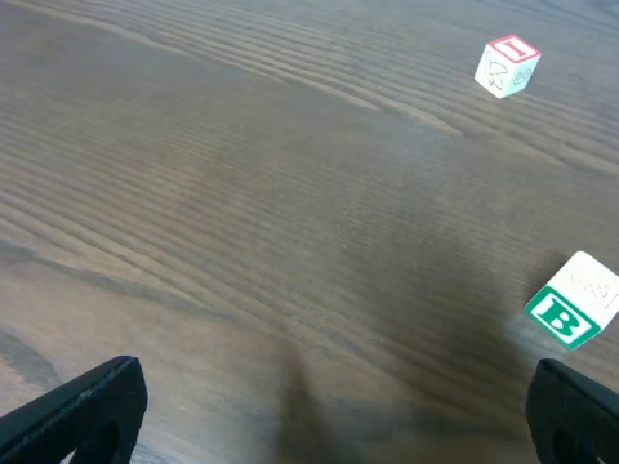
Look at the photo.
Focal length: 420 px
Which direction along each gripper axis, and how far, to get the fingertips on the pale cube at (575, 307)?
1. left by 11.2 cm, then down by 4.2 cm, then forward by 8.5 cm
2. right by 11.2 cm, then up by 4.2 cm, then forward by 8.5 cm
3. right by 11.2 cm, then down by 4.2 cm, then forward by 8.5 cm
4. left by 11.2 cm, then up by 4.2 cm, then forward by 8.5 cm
3. right by 11.2 cm, then down by 4.2 cm, then forward by 8.5 cm

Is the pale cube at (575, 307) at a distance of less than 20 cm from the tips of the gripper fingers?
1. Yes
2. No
1. Yes

